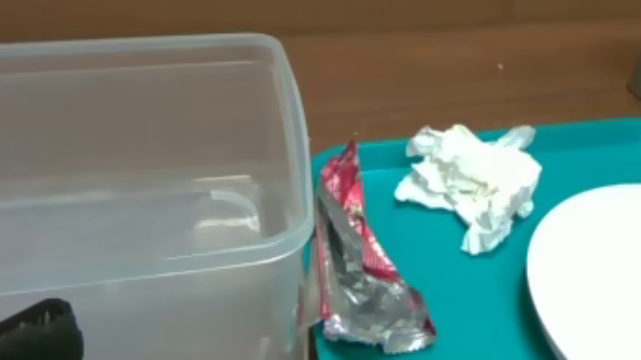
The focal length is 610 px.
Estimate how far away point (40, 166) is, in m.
0.37
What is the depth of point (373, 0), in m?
0.62
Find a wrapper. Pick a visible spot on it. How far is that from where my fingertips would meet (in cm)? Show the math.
Where the fingertips would meet: pixel (366, 333), depth ≈ 9.5 cm
Wrapper: pixel (354, 271), depth ≈ 30.0 cm
Forward = object depth - fingertip depth = 30.0 - 9.5 = 20.5 cm
Right of the fingertips ≈ -0.8 cm
Down from the fingertips ≈ 4.1 cm
Distance = √(forward² + right² + down²) = √(20.5² + (-0.8)² + 4.1²) = 20.9 cm
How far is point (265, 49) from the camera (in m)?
0.34
